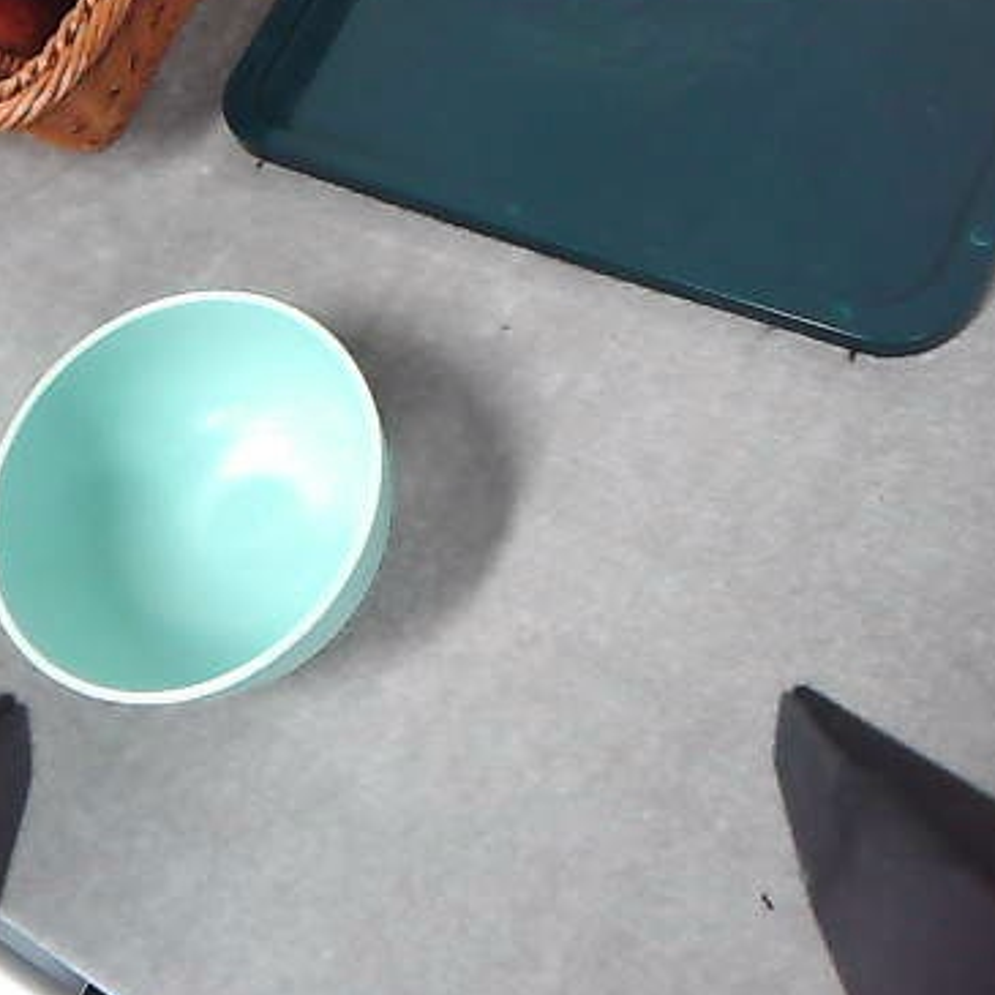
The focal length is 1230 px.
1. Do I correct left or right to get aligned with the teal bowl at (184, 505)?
Left.
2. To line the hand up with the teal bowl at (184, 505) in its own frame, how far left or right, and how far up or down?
Left 0.069 metres; down 0.088 metres.
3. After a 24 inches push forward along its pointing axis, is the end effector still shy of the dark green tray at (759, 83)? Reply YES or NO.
NO.
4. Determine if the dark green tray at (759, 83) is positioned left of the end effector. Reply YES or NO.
NO.
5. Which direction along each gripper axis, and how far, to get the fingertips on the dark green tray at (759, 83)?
Right 0.112 metres; up 0.035 metres; forward 0.299 metres.
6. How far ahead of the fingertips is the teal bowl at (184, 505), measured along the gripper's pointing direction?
0.248 metres.
